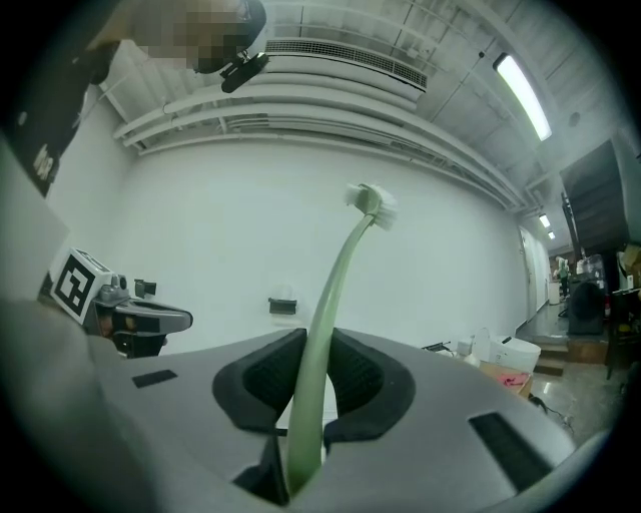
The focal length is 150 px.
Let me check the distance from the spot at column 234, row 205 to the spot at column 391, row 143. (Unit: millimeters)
1746 millimeters
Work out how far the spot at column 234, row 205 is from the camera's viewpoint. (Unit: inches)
43.5 inches
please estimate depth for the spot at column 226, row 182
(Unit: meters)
1.137 meters
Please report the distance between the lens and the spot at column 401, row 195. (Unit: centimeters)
135.0 centimeters
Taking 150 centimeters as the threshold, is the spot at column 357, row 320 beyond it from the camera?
no
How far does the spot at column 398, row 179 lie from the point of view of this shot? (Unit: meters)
1.392 meters
